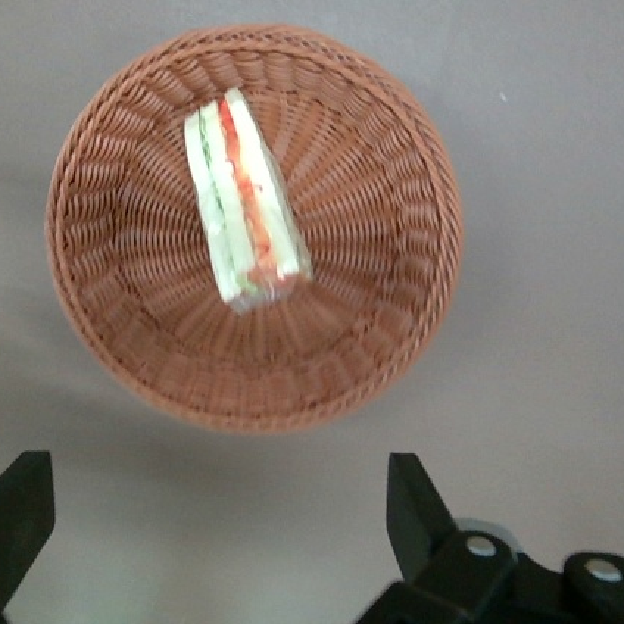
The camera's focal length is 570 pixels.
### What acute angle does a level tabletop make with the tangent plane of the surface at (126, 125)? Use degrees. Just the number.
53

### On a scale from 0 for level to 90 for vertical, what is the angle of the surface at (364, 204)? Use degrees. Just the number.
8

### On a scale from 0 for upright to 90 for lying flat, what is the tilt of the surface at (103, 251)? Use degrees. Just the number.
43

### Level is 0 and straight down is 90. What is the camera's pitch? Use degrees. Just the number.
71

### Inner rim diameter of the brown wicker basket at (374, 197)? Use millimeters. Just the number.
274

